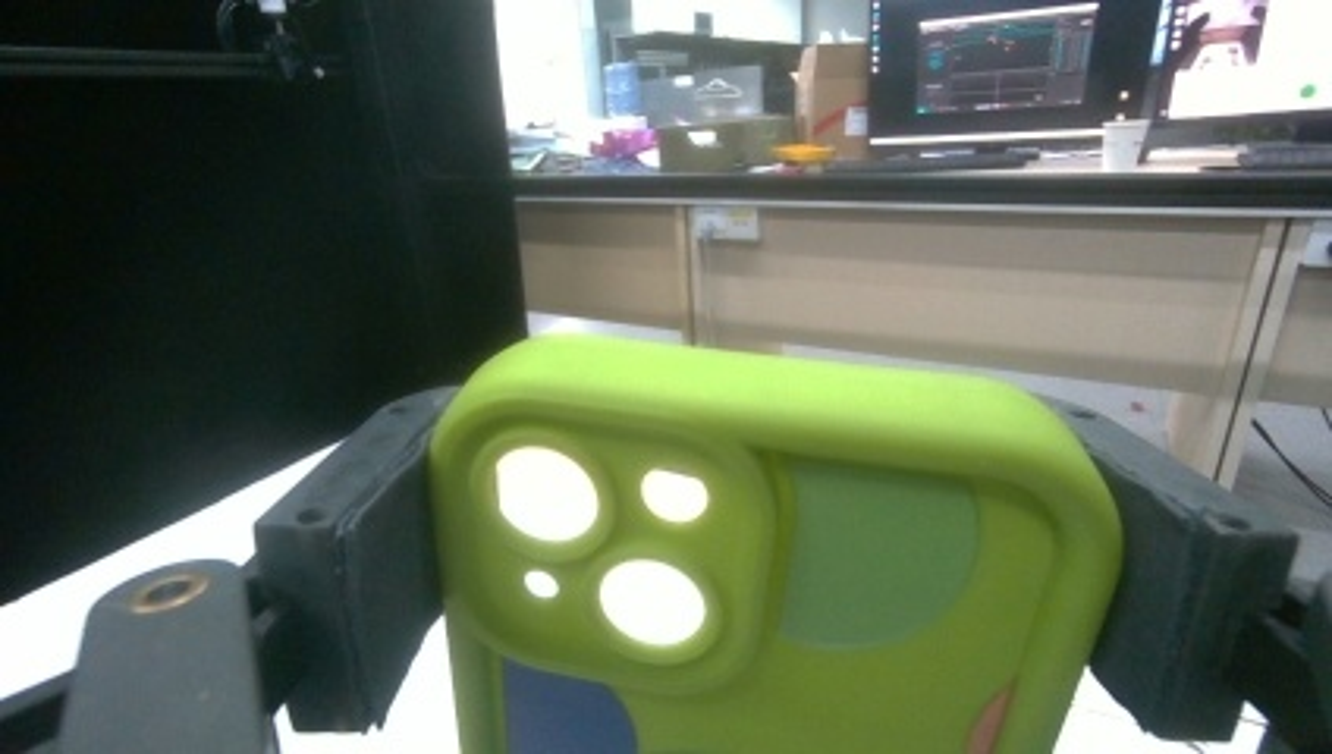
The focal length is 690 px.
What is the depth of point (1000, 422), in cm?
7.1
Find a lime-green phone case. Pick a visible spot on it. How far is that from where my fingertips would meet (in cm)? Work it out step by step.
Where the fingertips would meet: pixel (720, 417), depth ≈ 11.2 cm
Lime-green phone case: pixel (780, 551), depth ≈ 7.7 cm
Forward = object depth - fingertip depth = 7.7 - 11.2 = -3.5 cm
Right of the fingertips ≈ 0.4 cm
Down from the fingertips ≈ 1.3 cm
Total distance = √(forward² + right² + down²) = √((-3.5)² + 0.4² + 1.3²) = 3.8 cm
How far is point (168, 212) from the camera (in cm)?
110.9
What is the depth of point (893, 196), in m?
1.02
